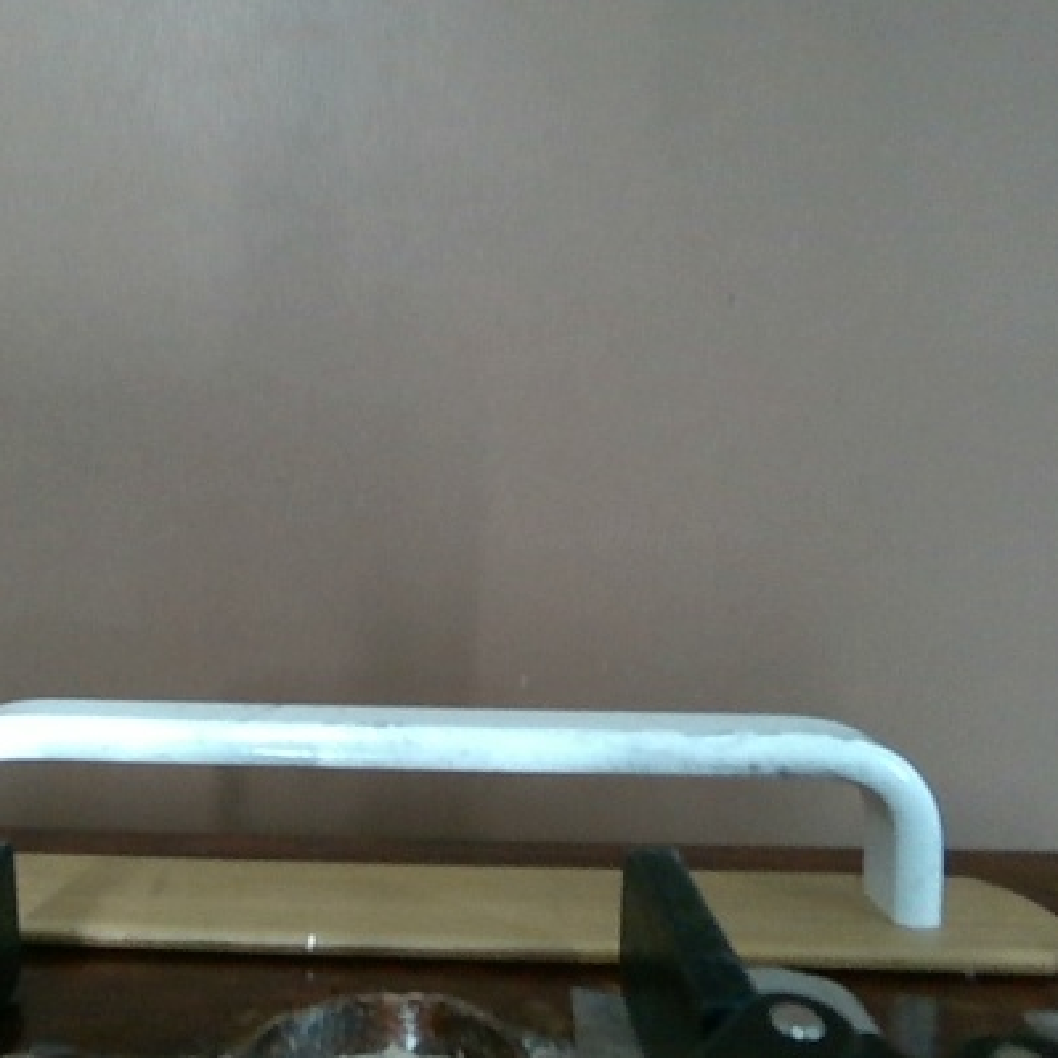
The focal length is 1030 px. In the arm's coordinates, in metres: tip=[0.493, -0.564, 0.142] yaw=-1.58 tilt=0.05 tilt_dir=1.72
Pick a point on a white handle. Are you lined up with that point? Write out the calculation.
White handle: pixel (568, 743)
Spot straight below the gripper: (321, 900)
Error right in the image ~ 0.041 m
Error up in the image ~ 0.024 m
Image right, in the arm's axes = (cos(yaw), sin(yaw)) = (cos(-1.58), sin(-1.58)) = (-0.009, -1.000)
Image up, in the arm's axes = (-sin(yaw), cos(yaw)) = (1.000, -0.009)
Move = error right * image right + error up * image up = 0.041 * (-0.009, -1.000) + 0.024 * (1.000, -0.009) = (0.024, -0.041) m
Goal = tip + move = (0.493, -0.564) + (0.024, -0.041) = (0.517, -0.605) m
Length of the move = sqrt(0.024**2 + (-0.041)**2) = 0.048 m
Lined up (within 0.02 m)? 0.048 >= 0.02, so no
